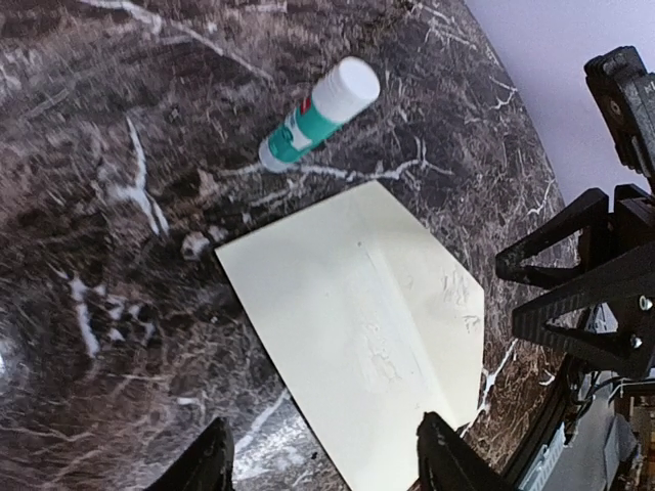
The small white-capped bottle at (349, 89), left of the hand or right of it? right
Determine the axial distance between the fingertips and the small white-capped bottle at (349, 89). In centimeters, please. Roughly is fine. approximately 9 cm
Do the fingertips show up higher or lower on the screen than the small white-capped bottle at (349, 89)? lower
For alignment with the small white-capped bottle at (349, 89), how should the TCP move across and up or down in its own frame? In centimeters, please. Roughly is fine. 1 cm to the right, then 9 cm up
